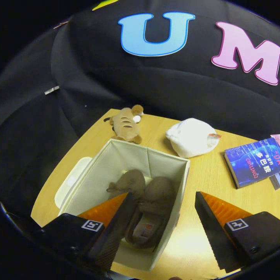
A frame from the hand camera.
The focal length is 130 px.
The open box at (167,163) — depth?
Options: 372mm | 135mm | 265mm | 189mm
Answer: 265mm
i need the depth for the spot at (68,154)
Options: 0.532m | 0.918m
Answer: 0.532m
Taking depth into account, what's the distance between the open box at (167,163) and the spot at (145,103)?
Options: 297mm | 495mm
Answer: 495mm
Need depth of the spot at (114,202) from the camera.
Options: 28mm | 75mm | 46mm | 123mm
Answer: 123mm
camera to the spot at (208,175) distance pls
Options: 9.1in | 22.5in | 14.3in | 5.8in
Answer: 14.3in
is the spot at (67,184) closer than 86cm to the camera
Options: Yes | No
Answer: Yes
